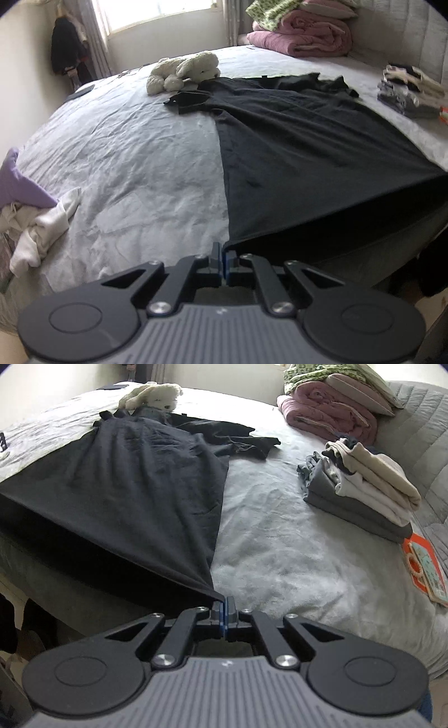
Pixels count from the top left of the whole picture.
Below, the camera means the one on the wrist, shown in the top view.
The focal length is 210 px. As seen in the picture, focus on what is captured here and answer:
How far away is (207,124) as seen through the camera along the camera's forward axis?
42.1 cm

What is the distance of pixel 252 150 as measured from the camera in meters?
0.33

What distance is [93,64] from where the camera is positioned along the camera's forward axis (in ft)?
5.98

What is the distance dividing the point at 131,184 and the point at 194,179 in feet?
0.35

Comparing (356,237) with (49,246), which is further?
(49,246)

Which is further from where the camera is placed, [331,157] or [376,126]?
[376,126]

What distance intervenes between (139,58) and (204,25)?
2.985 ft

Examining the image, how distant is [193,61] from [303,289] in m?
0.74

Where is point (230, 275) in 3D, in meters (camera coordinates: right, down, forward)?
(0.005, 0.039, 0.099)

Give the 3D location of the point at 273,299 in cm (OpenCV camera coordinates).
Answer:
(1.8, 3.5, 6.4)

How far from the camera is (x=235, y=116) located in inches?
16.31

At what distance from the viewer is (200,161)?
1.094 feet

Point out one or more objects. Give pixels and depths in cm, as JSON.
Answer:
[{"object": "white plush toy", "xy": [184, 71], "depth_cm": 60.6}, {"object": "black T-shirt", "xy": [294, 146], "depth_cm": 32.3}]

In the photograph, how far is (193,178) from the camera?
30.9 cm

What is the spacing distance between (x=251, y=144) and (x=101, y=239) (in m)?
0.28

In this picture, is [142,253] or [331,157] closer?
[142,253]

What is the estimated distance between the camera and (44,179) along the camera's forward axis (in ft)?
1.33

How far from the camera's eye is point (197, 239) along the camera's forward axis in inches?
9.17
